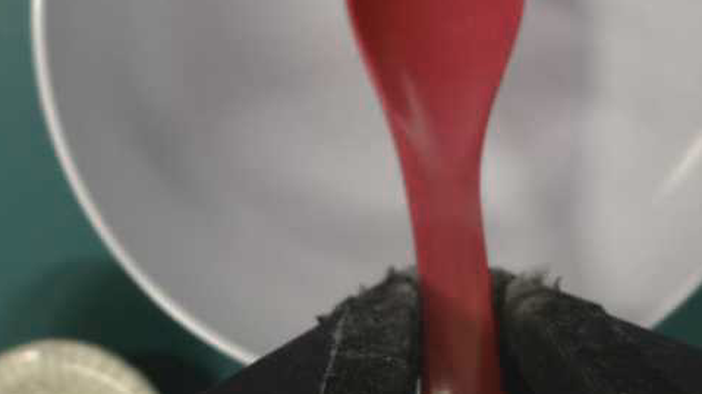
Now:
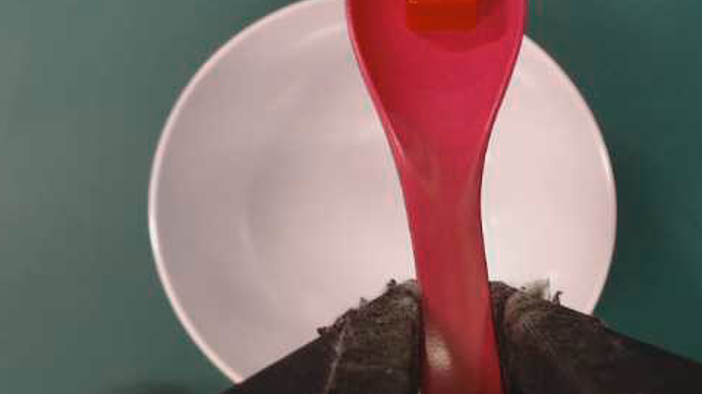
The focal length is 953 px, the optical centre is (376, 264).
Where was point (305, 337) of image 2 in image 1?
[304, 216]
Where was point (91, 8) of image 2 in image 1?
out of view
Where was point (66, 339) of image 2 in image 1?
out of view
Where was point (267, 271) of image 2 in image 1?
[246, 113]
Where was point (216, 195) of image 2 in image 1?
[155, 4]
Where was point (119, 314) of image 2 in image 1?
[45, 167]
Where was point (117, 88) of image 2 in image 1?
out of view
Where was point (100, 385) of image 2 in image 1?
[29, 269]
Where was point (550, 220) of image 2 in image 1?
[683, 36]
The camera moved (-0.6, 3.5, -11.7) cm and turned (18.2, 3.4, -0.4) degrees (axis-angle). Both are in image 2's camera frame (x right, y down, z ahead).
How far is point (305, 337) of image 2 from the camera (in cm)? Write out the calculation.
Same point in image 1: (304, 216)
Lens distortion: small
Without the rotation = (304, 216) rotated by (-18.2, -3.4, 0.4) degrees = (242, 525)
Parallax in y = 525 - 337 = 188 px
Pixels from centre = 525 - 264 = 261 px
Depth = (focal length × move down - pixels from centre × move ahead) / parallax = (953 × 3.5 - 261 × (-11.7)) / 188 = (3335.5 - (-3053.7)) / 188 = 6389.2 / 188 = 34.0 cm
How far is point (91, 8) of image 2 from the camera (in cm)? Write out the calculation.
Same point in image 1: out of view, so can't triangulate
Depth ≈ 39.0 cm
